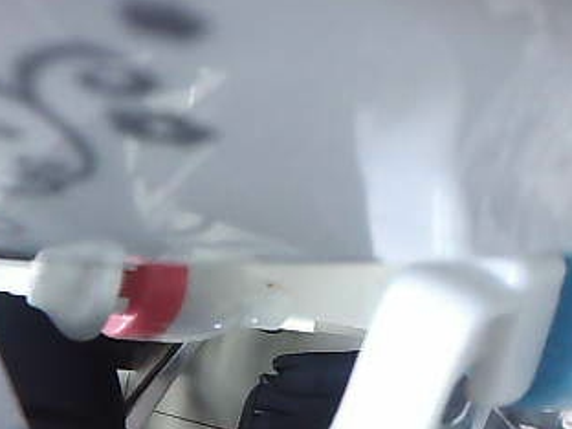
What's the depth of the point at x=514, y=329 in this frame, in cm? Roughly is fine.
10 centimeters or so.

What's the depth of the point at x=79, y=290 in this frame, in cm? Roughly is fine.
14 centimeters or so.

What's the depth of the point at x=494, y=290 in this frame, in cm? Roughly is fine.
10 centimeters or so.

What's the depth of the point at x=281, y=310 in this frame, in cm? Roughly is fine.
21 centimeters or so.

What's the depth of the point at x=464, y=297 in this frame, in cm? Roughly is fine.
9 centimeters or so.

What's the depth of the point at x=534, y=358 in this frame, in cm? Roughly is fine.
10 centimeters or so.

